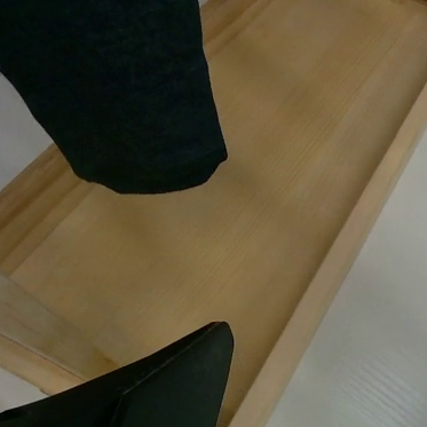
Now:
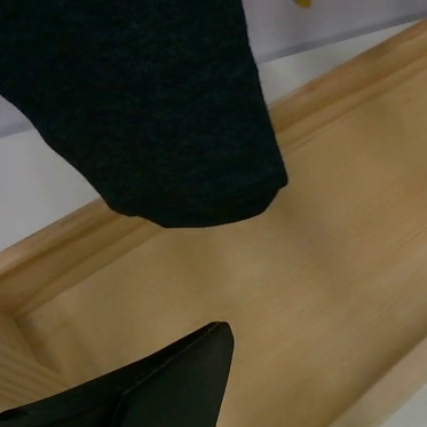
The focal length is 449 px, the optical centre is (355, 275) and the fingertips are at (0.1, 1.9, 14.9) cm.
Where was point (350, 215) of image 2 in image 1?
[251, 145]
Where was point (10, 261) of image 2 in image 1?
out of view
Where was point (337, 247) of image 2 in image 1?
[248, 176]
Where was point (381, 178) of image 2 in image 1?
[266, 106]
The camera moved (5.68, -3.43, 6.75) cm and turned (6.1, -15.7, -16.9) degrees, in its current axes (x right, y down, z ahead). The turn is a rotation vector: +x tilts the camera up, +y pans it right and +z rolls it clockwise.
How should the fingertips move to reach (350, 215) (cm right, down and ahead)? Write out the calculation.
Same point in image 1: (251, 145)
Lens distortion: small
Corrected for the turn = (251, 145) rotated by (-6.1, 15.7, 16.9) degrees = (409, 191)
Disparity in x = 409 - 350 = 59 px
Pixels from centre = 409 - 355 = 54 px
Depth = (focal length * move right - pixels from centre * move ahead) / disparity = (449 * 5.68 - 54 * 6.75) / 59 = (2550.32 - 364.5) / 59 = 2185.82 / 59 = 37.0 cm
Right of the camera = (x - centre x) * depth / focal length = (350 - 355) * 37.0 / 449 = -0.4 cm
Down from the camera = (y - centre y) * depth / focal length = (215 - 275) * 37.0 / 449 = -4.9 cm
From the fingertips = (right, down, depth) - fingertips = (-0.4, -4.9, 37.0) - (0.1, 1.9, 14.9) = (-0.5, -6.8, 22.1) cm
Between the fingers? no
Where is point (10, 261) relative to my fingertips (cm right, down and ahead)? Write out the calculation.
Same point in image 1: out of view, so can't triangulate
Depth by eye ≈ 28.0 cm
Right of the camera ≈ -21.8 cm
Down from the camera ≈ -0.9 cm
From the fingertips = (right, down, depth) - fingertips = (-21.8, -0.9, 28.0) - (0.1, 1.9, 14.9) = (-21.9, -2.8, 13.1) cm
Between the fingers? no
